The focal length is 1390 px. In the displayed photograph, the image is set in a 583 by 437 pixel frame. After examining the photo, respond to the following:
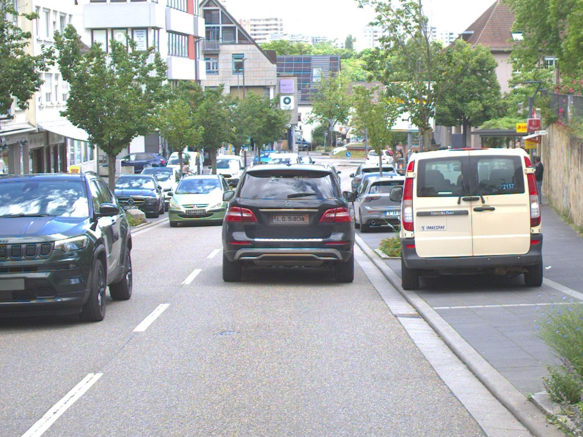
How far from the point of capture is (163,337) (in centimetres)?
1374

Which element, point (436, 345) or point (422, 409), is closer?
point (422, 409)

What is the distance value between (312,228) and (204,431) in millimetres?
10762

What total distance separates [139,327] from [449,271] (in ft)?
17.4

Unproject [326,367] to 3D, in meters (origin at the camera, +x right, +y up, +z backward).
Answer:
(0.29, -1.22, -11.47)

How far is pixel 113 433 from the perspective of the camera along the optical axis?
336 inches

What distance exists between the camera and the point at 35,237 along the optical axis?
14.8 m

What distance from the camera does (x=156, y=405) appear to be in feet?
31.4

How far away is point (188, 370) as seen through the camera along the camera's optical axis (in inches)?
448

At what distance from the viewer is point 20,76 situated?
25.6 metres

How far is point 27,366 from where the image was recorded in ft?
38.3

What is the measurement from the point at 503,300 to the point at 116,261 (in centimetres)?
477

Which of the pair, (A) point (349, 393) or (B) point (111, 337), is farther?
(B) point (111, 337)

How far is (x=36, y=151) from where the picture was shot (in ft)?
180

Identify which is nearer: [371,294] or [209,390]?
[209,390]

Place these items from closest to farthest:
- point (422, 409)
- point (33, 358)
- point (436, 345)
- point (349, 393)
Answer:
point (422, 409)
point (349, 393)
point (33, 358)
point (436, 345)

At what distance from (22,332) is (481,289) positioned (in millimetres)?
6615

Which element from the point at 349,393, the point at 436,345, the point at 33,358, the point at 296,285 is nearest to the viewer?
the point at 349,393

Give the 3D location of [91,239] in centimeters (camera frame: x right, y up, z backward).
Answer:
(-215, -22, -1502)

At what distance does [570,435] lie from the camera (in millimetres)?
8374

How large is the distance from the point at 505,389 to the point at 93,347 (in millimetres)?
4214

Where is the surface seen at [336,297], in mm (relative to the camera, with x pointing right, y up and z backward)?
(584, -1013, -18002)

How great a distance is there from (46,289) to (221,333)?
2.03 meters
